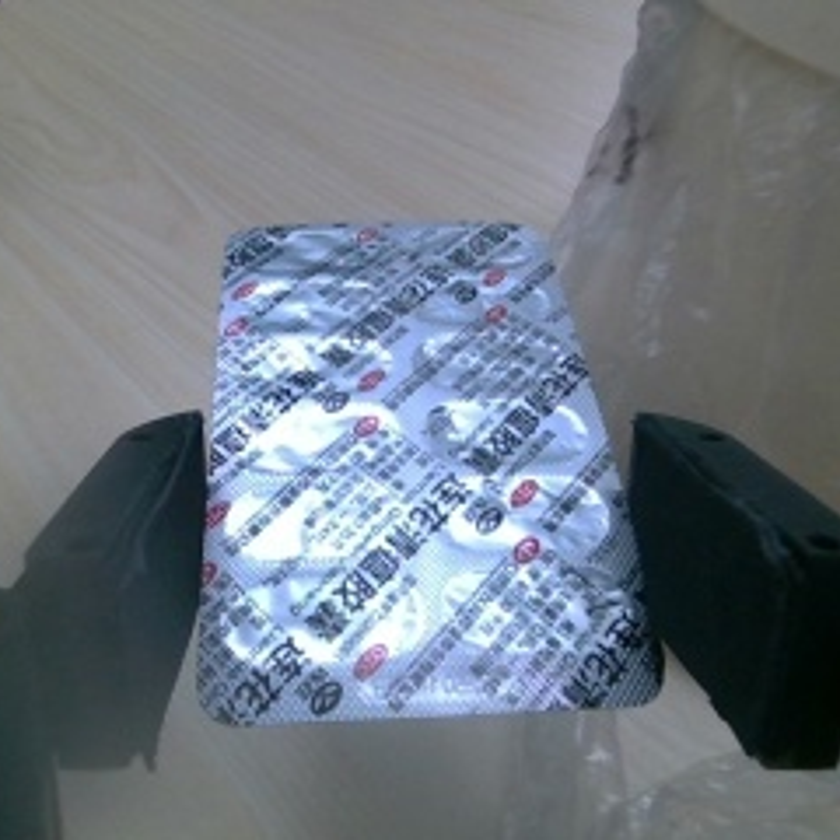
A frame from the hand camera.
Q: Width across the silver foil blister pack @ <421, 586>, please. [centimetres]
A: roughly 4.7cm
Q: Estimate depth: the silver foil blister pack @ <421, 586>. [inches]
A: roughly 3.3in
